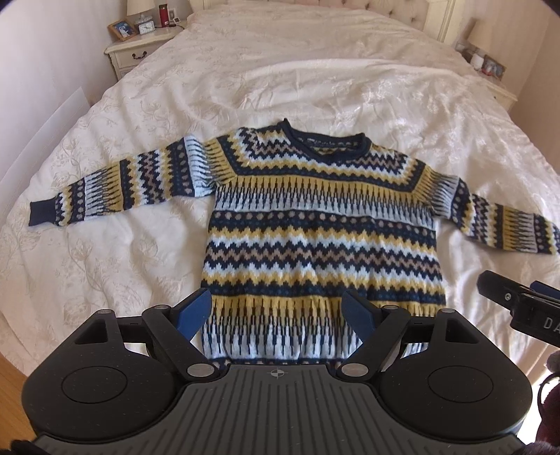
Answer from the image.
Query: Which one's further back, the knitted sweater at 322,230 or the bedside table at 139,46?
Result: The bedside table
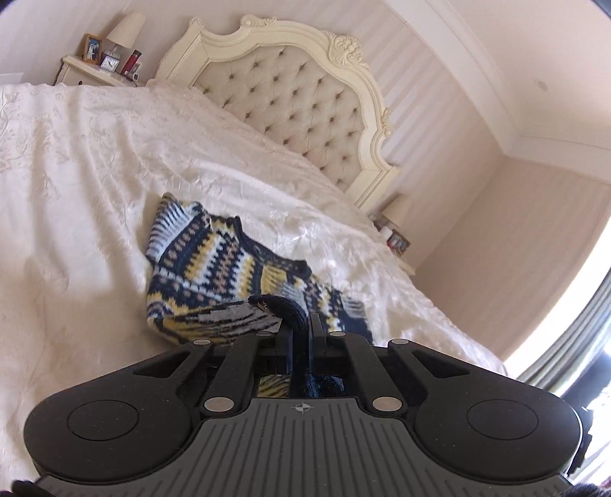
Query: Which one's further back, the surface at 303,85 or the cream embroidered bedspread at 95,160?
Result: The surface at 303,85
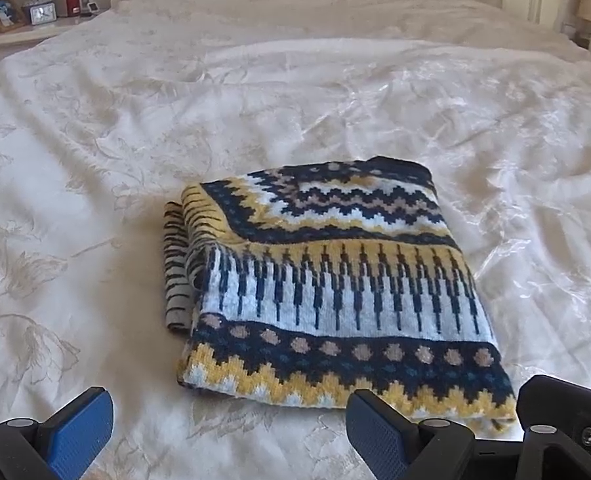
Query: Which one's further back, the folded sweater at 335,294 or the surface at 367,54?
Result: The surface at 367,54
